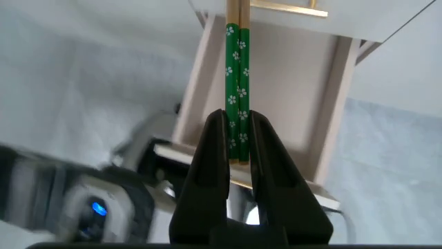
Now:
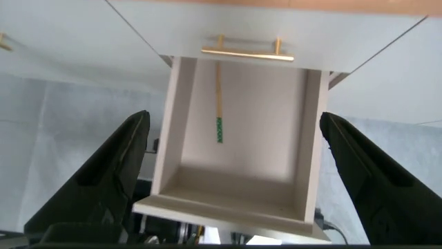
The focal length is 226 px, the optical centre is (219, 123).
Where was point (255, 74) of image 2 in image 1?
[283, 45]
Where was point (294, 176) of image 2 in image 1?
[309, 145]
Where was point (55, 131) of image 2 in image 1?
[84, 89]
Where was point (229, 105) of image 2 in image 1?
[254, 73]
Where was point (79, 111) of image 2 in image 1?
[107, 73]
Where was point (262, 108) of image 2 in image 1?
[286, 79]
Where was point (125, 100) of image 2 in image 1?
[151, 66]
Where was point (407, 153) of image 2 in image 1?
[427, 147]
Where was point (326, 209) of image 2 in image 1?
[334, 193]
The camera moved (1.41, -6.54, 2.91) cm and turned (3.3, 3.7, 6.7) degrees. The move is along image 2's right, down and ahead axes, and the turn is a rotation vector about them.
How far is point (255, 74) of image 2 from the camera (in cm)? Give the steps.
Match in image 1: (283, 45)
Lens distortion: small
Corrected for the turn = (283, 45) rotated by (-3.3, -3.7, -6.7) degrees = (258, 54)
Parallax in y = 54 - 74 = -20 px
Pixels from centre = 54 - 123 = -69 px
Depth = (focal length * move down - pixels from centre * move ahead) / parallax = (226 * (-6.54) - (-69) * 2.91) / (-20) = (-1478.04 - (-200.79)) / (-20) = -1277.25 / (-20) = 63.9 cm
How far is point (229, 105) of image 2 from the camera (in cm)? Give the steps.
Match in image 1: (254, 73)
Lens distortion: small
Corrected for the turn = (254, 73) rotated by (-3.3, -3.7, -6.7) degrees = (234, 84)
Parallax in y = 84 - 105 = -21 px
Pixels from centre = 84 - 123 = -39 px
Depth = (focal length * move down - pixels from centre * move ahead) / parallax = (226 * (-6.54) - (-39) * 2.91) / (-21) = (-1478.04 - (-113.49)) / (-21) = -1364.55 / (-21) = 65.0 cm
